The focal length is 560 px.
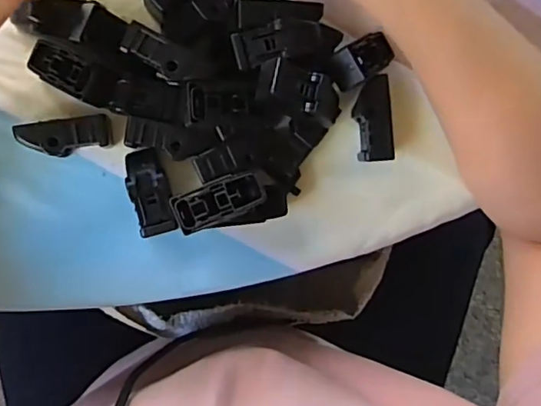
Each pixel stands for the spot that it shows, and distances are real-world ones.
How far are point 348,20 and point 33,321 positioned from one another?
18.46 inches

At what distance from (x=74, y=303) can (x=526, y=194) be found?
26.4 cm

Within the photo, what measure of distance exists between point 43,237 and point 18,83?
3.47 inches

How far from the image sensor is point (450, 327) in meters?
0.59

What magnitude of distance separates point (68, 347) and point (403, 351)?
14.16 inches

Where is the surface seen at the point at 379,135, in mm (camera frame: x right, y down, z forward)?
(62, -38, 317)

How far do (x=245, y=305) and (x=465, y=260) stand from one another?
0.23 meters

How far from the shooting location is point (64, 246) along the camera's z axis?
0.32 meters

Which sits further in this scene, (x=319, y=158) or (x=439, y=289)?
(x=439, y=289)

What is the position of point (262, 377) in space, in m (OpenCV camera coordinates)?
(-0.005, 0.105, 0.335)

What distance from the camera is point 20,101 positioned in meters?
0.32

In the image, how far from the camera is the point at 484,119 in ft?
0.98

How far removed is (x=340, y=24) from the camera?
330 millimetres

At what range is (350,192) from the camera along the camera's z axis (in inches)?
13.29

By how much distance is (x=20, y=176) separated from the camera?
317 millimetres

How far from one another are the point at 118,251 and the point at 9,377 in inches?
13.96

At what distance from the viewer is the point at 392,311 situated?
0.60 m

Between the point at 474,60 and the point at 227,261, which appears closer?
the point at 474,60

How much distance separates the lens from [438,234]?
57.3cm

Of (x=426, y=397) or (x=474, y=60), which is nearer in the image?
(x=474, y=60)

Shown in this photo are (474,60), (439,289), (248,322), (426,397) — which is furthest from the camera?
(439,289)

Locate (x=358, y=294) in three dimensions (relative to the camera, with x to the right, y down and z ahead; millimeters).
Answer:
(79, 83, 501)

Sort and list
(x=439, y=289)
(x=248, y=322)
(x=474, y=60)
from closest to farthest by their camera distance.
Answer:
1. (x=474, y=60)
2. (x=248, y=322)
3. (x=439, y=289)
